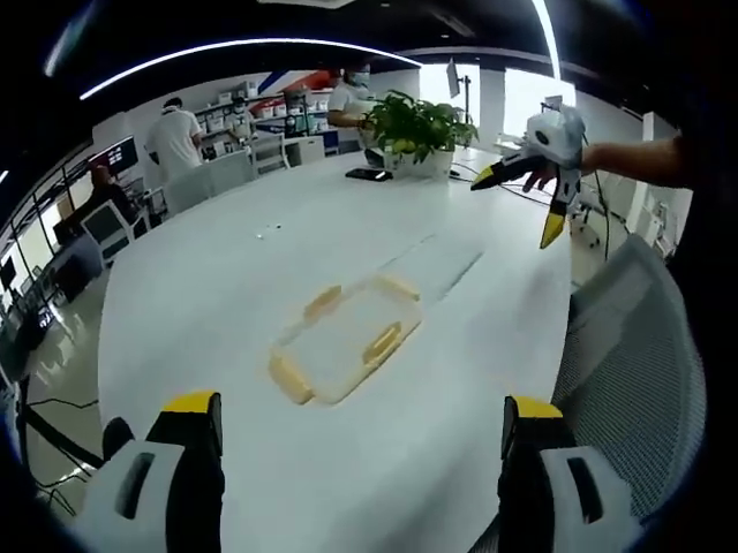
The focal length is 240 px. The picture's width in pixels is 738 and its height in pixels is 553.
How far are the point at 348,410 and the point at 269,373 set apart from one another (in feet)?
0.326

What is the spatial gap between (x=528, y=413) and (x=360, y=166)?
1068 mm

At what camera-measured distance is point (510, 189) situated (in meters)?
0.756

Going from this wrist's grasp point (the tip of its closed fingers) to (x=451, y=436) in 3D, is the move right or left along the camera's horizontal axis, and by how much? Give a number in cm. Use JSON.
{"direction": "right", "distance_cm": 8.3}

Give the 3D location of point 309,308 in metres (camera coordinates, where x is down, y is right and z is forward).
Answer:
(0.027, -0.067, 0.288)

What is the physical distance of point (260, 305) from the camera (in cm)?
33.0

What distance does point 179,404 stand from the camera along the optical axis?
0.072 meters

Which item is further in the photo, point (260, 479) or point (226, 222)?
point (226, 222)

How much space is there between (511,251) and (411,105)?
0.624 m

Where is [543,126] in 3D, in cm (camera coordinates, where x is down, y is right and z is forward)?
(-20.3, 22.7, 19.6)

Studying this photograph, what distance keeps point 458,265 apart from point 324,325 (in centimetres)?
24.1

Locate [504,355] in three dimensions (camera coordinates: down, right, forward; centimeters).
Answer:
(8.4, 16.6, 25.0)

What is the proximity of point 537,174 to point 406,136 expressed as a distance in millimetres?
552

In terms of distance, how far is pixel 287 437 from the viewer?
0.191 metres

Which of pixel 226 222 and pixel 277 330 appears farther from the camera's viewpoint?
pixel 226 222

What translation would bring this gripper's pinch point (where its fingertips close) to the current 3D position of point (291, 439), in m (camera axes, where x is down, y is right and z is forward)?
(0.095, -0.068, 0.065)

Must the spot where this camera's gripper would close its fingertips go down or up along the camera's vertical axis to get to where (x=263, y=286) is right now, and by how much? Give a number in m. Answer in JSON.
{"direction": "up", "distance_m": 0.049}

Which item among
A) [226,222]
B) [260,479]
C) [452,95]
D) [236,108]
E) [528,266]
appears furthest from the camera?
[236,108]

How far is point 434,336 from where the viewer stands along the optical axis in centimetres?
28.0

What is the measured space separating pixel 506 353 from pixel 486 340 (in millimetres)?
32

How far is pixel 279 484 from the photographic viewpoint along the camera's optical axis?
0.153 m

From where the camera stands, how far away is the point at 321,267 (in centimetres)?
39.7

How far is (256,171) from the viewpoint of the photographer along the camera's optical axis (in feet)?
8.847

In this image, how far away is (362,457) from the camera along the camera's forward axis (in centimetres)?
17.7

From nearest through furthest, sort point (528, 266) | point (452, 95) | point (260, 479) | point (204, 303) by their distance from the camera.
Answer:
1. point (260, 479)
2. point (204, 303)
3. point (528, 266)
4. point (452, 95)

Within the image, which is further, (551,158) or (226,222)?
(226,222)

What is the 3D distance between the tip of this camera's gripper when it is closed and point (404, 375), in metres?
0.134
